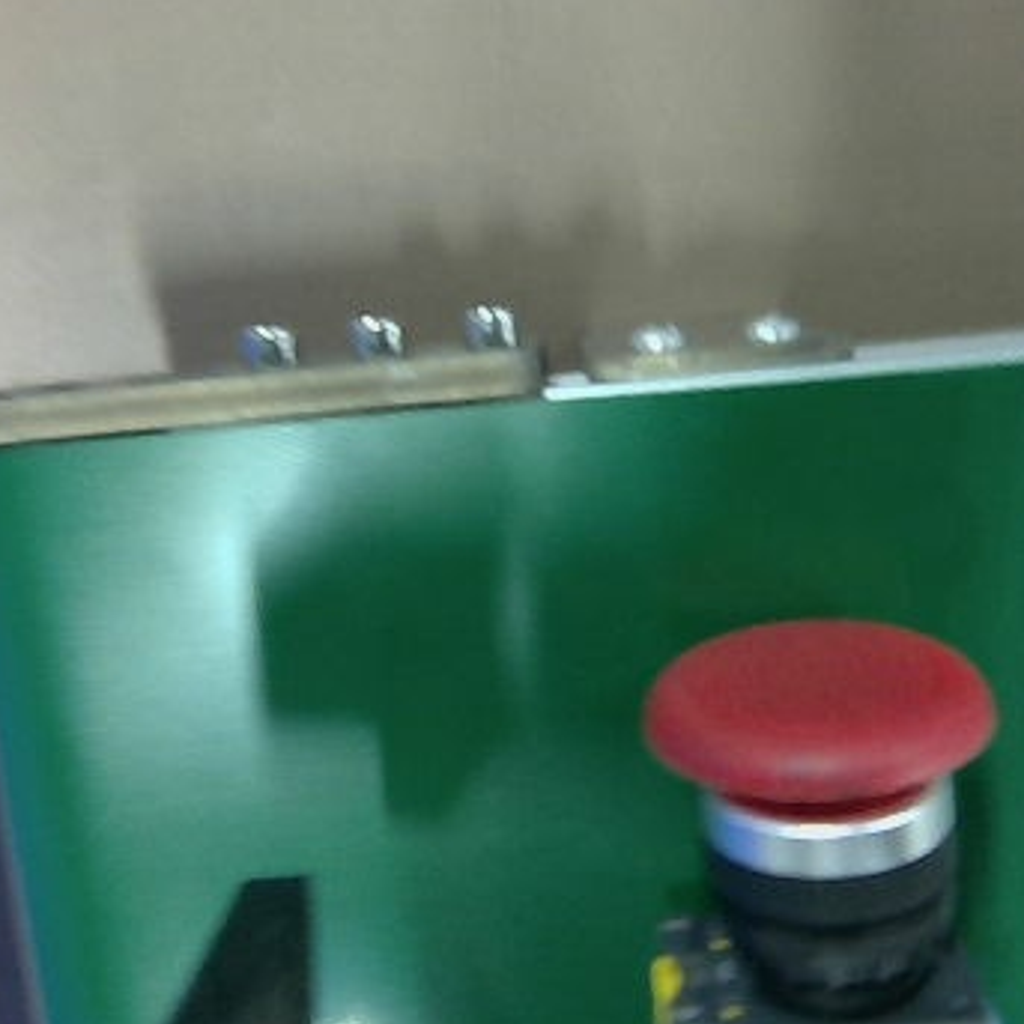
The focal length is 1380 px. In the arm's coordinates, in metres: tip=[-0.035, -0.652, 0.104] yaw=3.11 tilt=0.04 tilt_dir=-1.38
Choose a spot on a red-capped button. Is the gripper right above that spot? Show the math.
Red-capped button: pixel (780, 715)
Going straight down, the gripper lands at: (686, 817)
Error right in the picture ≈ 0.012 m
Error up in the picture ≈ 0.017 m
Picture right, in the arm's axes = (cos(yaw), sin(yaw)) = (cos(3.11), sin(3.11)) = (-1.000, 0.032)
Picture up, in the arm's axes = (-sin(yaw), cos(yaw)) = (-0.032, -1.000)
Move = error right × picture right + error up × picture up = 0.012 × (-1.000, 0.032) + 0.017 × (-0.032, -1.000) = (-0.013, -0.017) m
Goal = tip + move = (-0.035, -0.652) + (-0.013, -0.017) = (-0.048, -0.669) m
Distance to move = √((-0.013)² + (-0.017)²) = 0.021 m
Lined up (within 0.02 m)? 0.021 ≥ 0.02, so no
